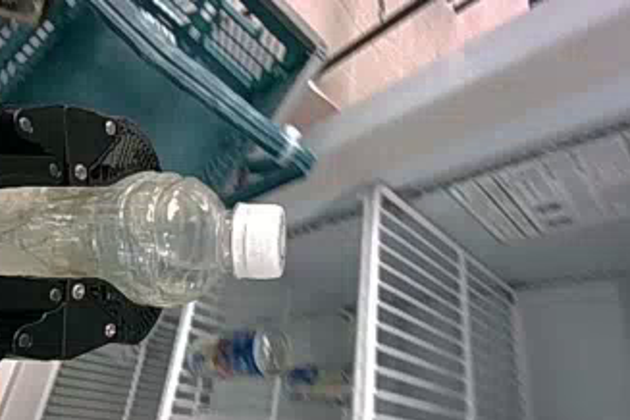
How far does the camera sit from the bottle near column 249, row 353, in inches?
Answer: 17.1 in
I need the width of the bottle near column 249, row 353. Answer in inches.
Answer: 1.9 in
